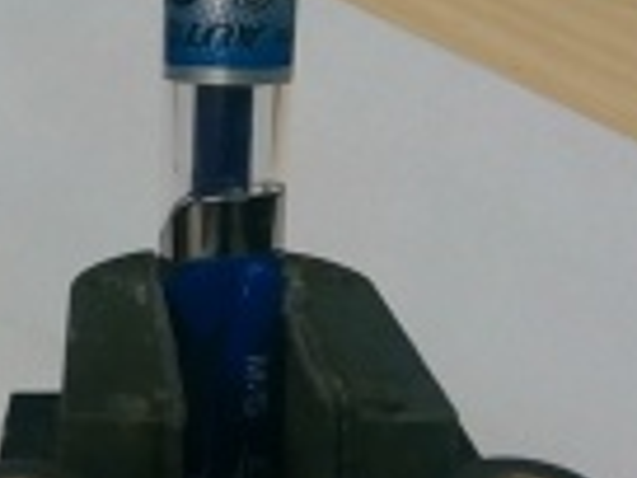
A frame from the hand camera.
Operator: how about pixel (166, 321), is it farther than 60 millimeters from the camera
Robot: Yes
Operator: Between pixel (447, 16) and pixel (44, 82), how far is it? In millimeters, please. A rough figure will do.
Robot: 140 millimeters
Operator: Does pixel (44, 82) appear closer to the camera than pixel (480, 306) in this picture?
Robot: No
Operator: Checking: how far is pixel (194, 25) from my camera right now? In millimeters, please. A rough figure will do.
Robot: 91 millimeters
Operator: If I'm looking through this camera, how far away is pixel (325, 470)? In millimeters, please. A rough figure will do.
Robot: 82 millimeters
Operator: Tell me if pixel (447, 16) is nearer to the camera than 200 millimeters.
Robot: No
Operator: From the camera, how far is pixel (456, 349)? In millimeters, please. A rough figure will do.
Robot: 257 millimeters
